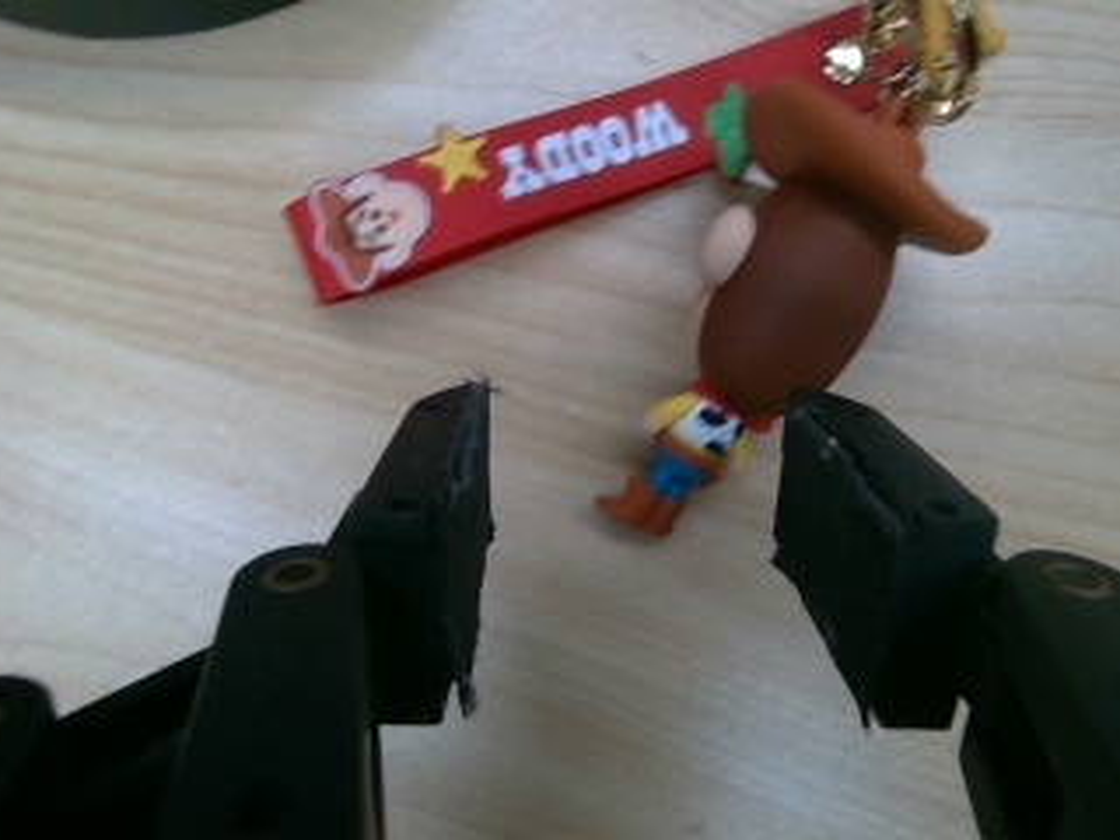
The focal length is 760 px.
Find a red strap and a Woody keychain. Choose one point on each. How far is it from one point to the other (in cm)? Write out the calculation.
Red strap: at (390, 222), depth ≈ 11.8 cm
Woody keychain: at (799, 113), depth ≈ 10.1 cm
Gap across the image ≈ 5.9 cm
Depth gap = 11.8 − 10.1 = 1.7 cm
Distance = √(gap across the image² + depth gap²) = √(5.9² + 1.7²) = 6.1 cm
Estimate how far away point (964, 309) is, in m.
0.134
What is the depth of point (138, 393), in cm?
13.4
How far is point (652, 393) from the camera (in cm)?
13.4
